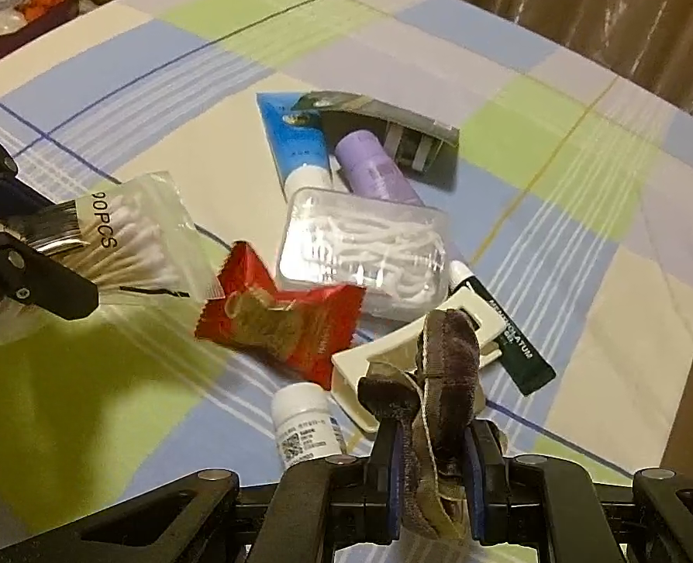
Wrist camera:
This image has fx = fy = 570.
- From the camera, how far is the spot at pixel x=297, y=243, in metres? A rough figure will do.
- That's 0.29 metres.
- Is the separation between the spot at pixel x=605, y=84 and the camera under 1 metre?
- Yes
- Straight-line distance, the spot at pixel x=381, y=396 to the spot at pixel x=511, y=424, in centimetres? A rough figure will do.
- Roughly 15 centimetres in a straight line.
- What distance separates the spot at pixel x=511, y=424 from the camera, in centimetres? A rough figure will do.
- I'd estimate 27 centimetres.
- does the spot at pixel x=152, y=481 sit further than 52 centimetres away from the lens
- No
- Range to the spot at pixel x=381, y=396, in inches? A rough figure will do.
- 6 inches.
